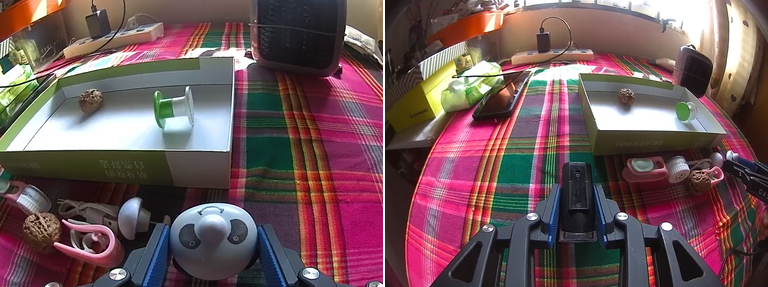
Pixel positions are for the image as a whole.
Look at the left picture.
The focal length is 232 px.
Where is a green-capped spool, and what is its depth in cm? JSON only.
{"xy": [174, 107], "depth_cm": 18.9}
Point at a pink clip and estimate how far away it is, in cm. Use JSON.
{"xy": [93, 244], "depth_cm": 12.2}
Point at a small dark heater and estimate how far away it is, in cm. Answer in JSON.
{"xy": [297, 23], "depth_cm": 20.8}
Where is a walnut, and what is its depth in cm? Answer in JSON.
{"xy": [91, 101], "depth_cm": 22.3}
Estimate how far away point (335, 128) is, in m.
0.192
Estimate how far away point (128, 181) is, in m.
0.159
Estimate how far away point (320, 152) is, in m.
0.173
